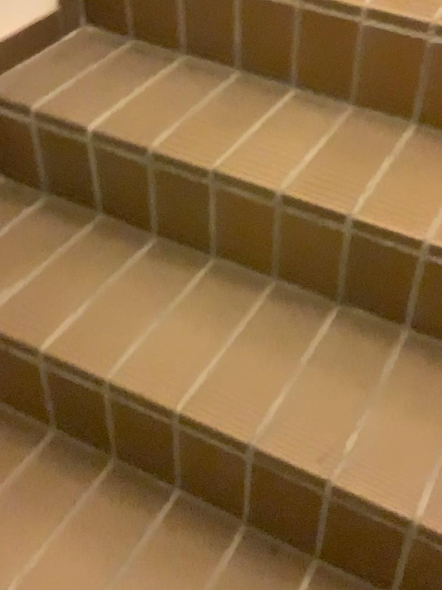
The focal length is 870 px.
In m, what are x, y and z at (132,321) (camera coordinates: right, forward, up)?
(-0.13, 1.24, -0.04)

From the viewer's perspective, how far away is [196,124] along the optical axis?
4.36 ft

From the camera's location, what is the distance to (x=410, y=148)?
131 centimetres

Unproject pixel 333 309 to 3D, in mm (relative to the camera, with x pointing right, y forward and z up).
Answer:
(167, 1289, -21)

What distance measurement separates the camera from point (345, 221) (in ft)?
3.88

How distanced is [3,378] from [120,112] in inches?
17.2

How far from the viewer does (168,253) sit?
4.49 ft

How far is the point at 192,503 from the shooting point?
4.06 feet

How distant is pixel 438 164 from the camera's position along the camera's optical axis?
4.17ft

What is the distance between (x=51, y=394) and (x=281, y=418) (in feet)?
1.13

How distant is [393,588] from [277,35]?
834 mm

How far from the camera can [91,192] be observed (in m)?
1.41

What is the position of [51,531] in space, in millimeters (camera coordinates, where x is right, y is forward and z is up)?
(-225, 1196, -312)

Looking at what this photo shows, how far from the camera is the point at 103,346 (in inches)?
47.2

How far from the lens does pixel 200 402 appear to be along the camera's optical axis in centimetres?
114
